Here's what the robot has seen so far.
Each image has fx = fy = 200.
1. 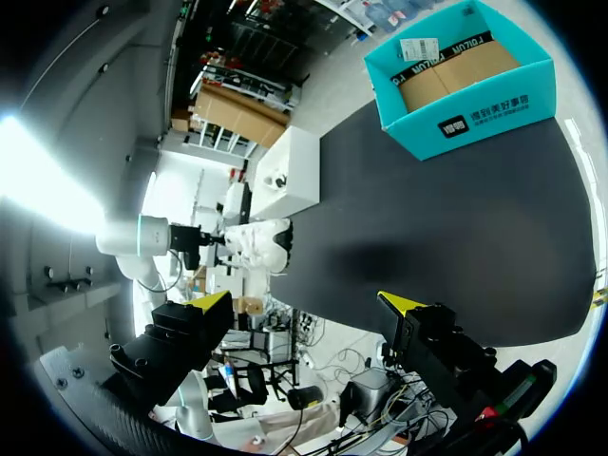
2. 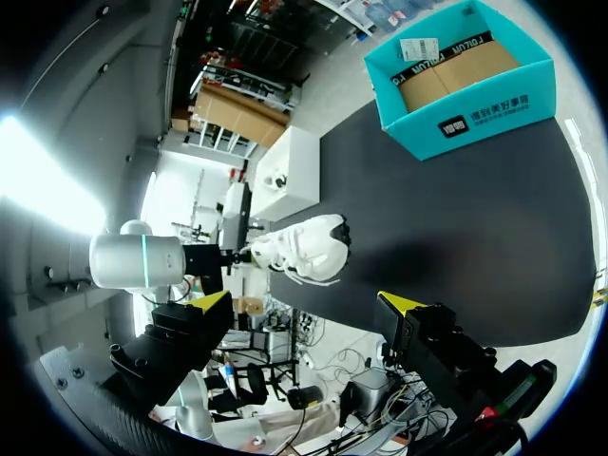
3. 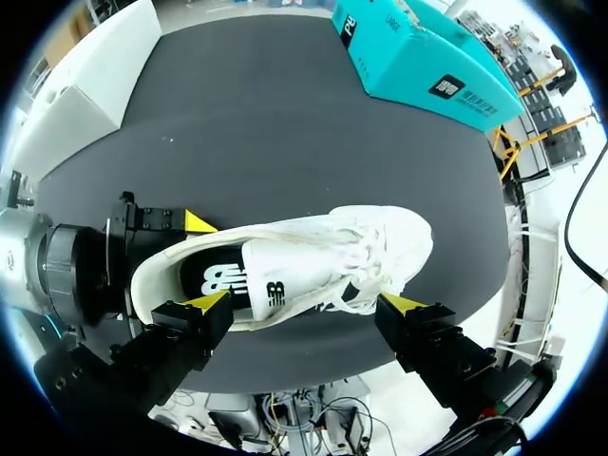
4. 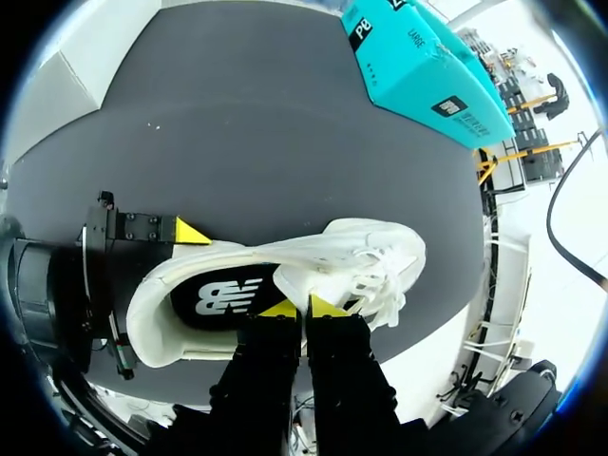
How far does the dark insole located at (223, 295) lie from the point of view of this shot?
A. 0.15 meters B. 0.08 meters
A. 0.15 meters
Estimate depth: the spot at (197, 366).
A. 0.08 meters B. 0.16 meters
B. 0.16 meters
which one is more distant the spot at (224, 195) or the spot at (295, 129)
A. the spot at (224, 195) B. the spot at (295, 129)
B. the spot at (295, 129)
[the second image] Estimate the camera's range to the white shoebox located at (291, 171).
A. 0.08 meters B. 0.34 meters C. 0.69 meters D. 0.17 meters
C. 0.69 meters
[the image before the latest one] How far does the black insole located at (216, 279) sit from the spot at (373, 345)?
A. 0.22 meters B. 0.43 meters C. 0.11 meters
A. 0.22 meters
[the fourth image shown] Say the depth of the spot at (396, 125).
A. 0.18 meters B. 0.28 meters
B. 0.28 meters
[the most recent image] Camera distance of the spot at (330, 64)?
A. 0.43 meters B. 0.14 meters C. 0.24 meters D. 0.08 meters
C. 0.24 meters
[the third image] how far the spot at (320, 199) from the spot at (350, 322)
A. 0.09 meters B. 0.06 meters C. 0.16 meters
C. 0.16 meters
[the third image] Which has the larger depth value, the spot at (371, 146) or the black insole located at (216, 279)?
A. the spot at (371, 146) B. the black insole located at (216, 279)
A. the spot at (371, 146)
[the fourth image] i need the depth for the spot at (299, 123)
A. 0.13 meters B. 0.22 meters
B. 0.22 meters
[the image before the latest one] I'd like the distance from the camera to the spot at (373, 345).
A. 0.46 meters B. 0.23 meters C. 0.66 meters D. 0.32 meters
B. 0.23 meters
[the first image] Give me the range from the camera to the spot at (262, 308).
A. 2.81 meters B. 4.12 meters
A. 2.81 meters
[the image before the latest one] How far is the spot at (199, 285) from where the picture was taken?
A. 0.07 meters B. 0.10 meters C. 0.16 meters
C. 0.16 meters
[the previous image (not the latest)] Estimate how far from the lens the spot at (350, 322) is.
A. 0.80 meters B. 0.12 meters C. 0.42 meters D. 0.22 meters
D. 0.22 meters
